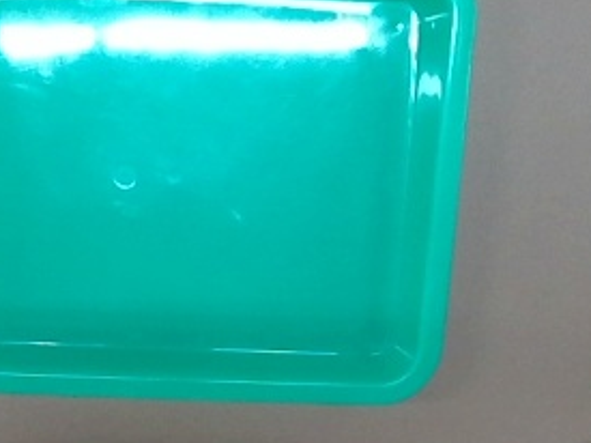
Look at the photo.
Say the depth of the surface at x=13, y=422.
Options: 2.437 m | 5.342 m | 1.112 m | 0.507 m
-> 0.507 m
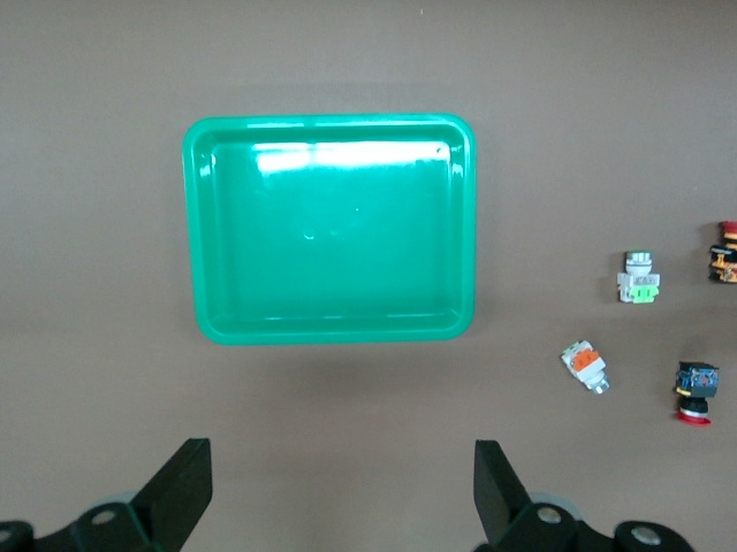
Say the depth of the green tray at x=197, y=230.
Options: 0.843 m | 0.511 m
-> 0.511 m
